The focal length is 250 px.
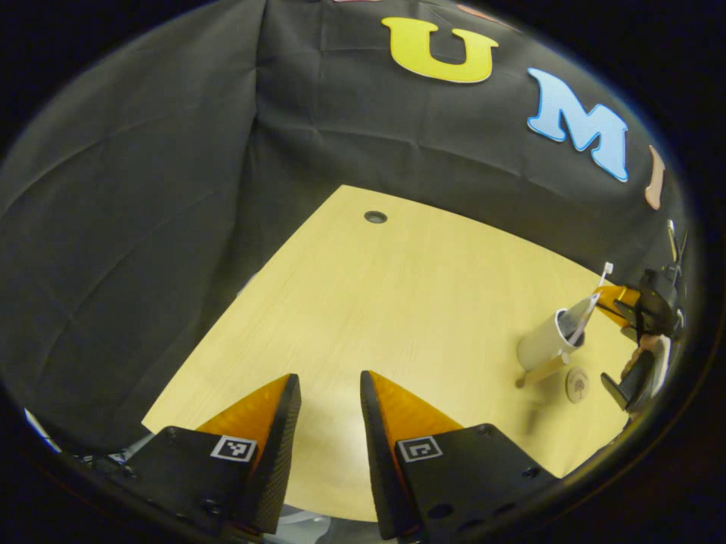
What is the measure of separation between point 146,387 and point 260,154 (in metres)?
1.065

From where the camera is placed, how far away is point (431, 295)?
424mm

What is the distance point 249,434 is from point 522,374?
1.377 ft

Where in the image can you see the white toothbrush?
(593, 302)

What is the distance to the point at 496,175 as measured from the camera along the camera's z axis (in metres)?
0.571

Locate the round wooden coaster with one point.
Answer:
(577, 384)

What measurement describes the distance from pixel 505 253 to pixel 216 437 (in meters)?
0.681

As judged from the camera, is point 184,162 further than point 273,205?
No

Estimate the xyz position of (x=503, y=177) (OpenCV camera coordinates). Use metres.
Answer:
(0.415, -0.308, 0.566)

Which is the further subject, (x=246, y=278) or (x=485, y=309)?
(x=246, y=278)

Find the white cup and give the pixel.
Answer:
(549,344)

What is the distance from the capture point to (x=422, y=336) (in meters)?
0.357

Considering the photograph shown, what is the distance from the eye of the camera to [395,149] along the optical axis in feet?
2.024

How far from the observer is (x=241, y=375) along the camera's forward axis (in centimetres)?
26.9

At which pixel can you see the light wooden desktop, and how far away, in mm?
(379, 302), 397 mm

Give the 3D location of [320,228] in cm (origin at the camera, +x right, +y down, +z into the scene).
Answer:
(-9.5, -11.2, 53.1)

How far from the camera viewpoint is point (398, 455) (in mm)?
64

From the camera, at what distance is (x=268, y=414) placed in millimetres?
91

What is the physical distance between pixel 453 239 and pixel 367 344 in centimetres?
38.0

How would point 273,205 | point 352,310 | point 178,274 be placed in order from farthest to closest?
1. point 273,205
2. point 178,274
3. point 352,310

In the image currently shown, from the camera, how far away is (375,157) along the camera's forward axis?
648mm
